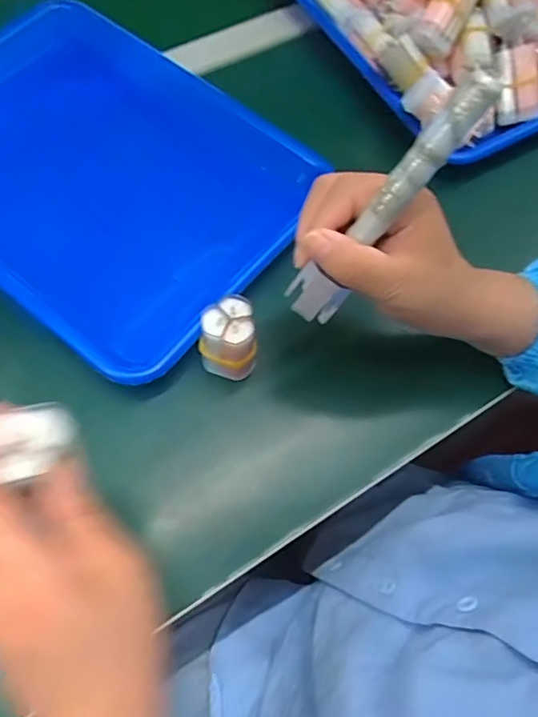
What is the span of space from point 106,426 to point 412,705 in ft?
0.961

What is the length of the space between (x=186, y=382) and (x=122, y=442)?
0.253ft

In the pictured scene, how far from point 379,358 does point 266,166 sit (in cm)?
20.5

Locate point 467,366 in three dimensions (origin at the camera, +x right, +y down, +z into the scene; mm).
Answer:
(145, 6, 404)

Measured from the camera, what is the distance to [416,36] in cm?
48.2

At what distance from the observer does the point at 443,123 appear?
25.8 cm

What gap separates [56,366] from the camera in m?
0.430

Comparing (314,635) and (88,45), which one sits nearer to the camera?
(314,635)

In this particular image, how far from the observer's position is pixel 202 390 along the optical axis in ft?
1.437

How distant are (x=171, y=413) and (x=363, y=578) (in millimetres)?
192

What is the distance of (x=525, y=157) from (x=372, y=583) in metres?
0.415

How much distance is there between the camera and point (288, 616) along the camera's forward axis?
467 millimetres

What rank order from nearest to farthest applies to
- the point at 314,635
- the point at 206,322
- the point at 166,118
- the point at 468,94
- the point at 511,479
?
the point at 468,94 → the point at 206,322 → the point at 314,635 → the point at 511,479 → the point at 166,118

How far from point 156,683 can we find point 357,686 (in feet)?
0.430

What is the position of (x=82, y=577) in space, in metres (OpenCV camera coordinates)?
(-0.074, 0.088, 0.221)

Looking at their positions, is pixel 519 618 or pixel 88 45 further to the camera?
pixel 88 45

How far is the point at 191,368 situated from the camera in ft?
1.402

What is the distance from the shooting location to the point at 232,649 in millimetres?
454

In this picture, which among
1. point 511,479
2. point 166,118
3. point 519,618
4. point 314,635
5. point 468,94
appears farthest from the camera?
point 166,118

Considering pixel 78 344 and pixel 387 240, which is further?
pixel 78 344

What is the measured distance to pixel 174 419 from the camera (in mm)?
450

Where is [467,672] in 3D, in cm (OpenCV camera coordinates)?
(9.2, 14.5, 25.5)

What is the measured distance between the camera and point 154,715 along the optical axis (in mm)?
234
